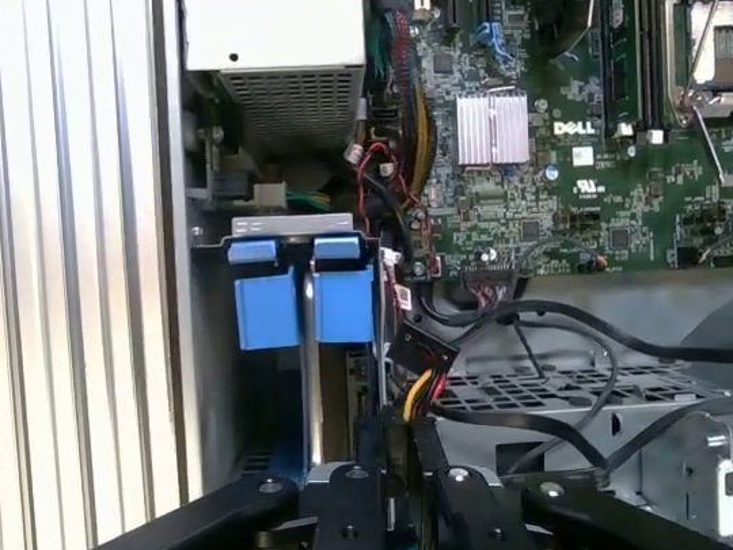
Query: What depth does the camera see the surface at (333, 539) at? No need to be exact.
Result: 8 centimetres from the camera.
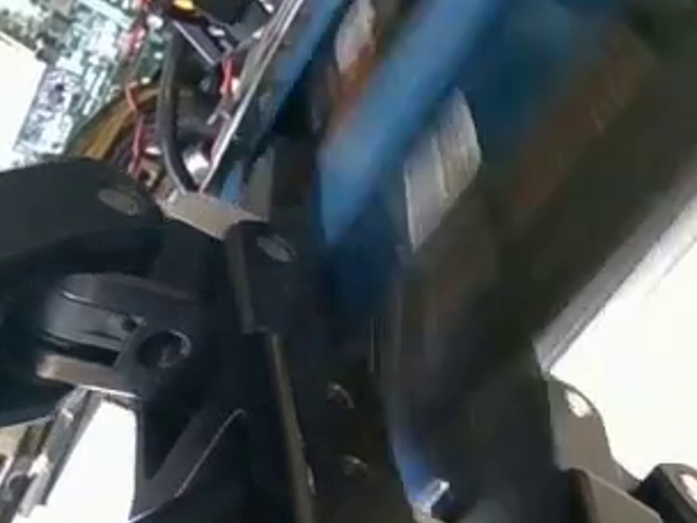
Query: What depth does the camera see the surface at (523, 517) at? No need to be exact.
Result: 11 centimetres from the camera.
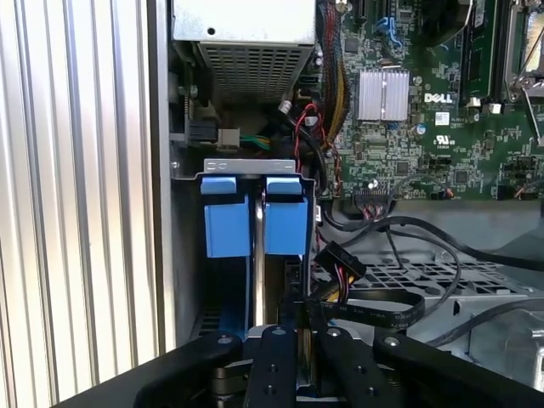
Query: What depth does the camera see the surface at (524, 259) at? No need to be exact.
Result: 26 centimetres from the camera.
